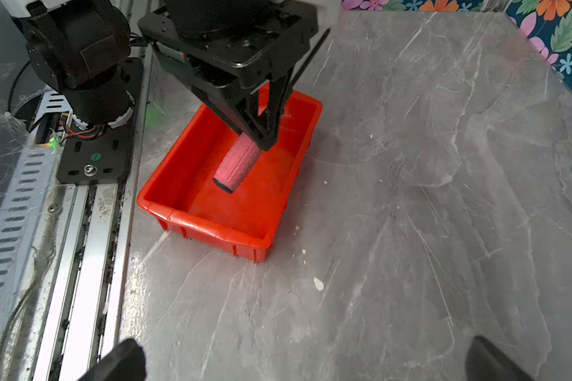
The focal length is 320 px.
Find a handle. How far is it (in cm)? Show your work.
Location: (238, 162)
Edge pixels: (220, 187), (253, 142)
Size in the image = √((253 − 220)² + (187 − 142)²) = 56 px
True size ≈ 4.5 cm
Depth = focal length × true size ÷ size in the image = 320 × 4.5 ÷ 56 = 25.7 cm
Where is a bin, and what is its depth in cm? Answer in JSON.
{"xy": [218, 209], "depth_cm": 38.1}
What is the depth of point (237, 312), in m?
0.326
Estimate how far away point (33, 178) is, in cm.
37.7
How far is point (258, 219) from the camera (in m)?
0.382
